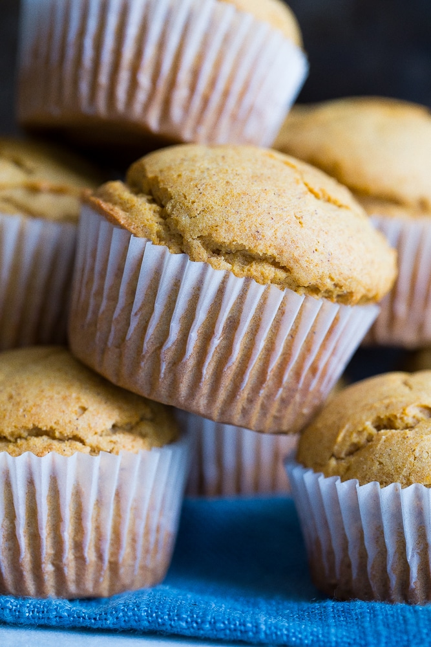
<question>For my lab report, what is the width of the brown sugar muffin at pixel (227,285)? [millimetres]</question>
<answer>66 millimetres</answer>
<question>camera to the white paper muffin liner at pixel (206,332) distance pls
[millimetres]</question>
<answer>217 millimetres</answer>
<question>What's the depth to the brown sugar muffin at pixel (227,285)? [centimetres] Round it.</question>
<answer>21 centimetres</answer>
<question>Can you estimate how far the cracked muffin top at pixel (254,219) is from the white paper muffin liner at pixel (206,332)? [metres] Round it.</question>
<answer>0.03 metres</answer>
